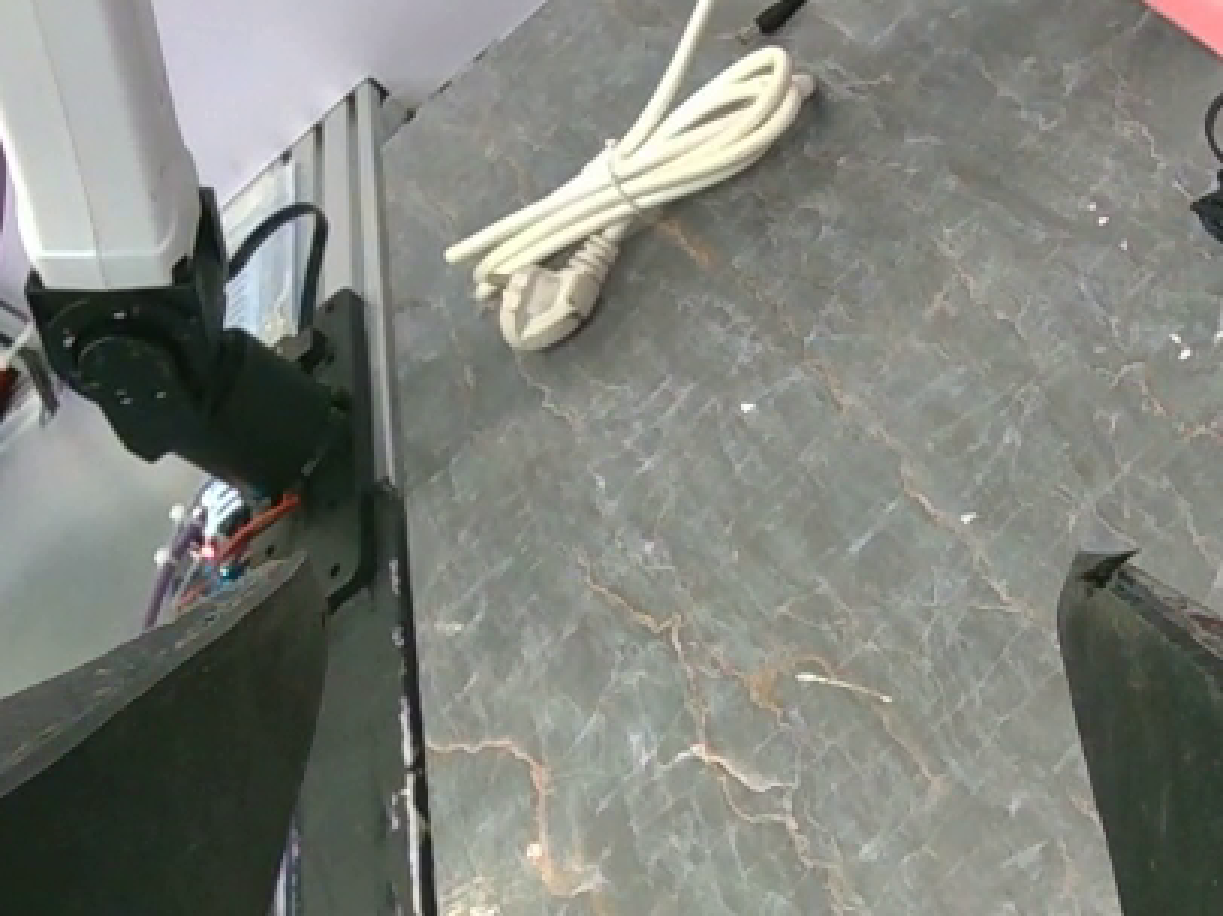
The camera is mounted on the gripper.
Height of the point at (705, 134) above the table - 2.4cm
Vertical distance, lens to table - 29.5cm
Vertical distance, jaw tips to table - 19.1cm
